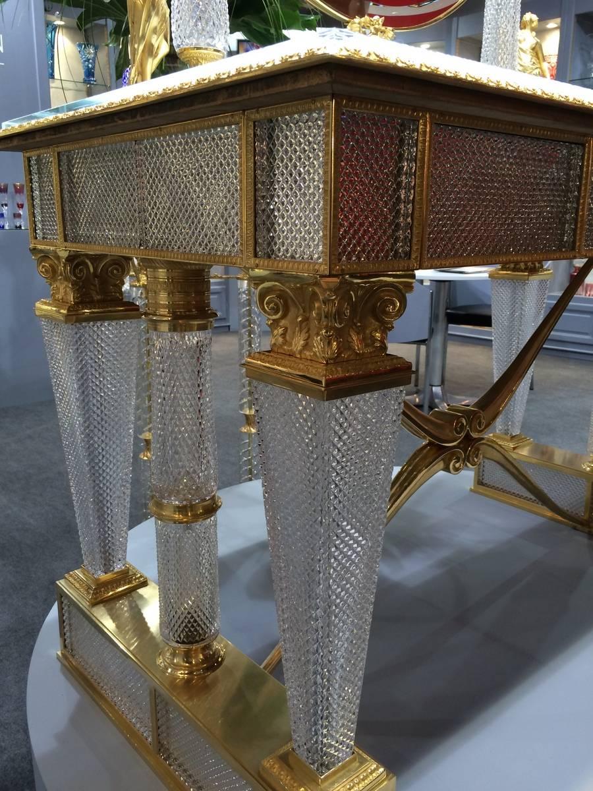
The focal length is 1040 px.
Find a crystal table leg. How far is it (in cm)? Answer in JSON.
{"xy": [325, 494], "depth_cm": 117.5}
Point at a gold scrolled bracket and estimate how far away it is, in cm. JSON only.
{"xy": [329, 332], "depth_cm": 114.0}
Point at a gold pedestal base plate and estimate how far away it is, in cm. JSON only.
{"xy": [106, 583], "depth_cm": 168.1}
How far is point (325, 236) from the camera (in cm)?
108.2
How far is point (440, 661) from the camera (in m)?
1.683
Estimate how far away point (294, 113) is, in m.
1.095
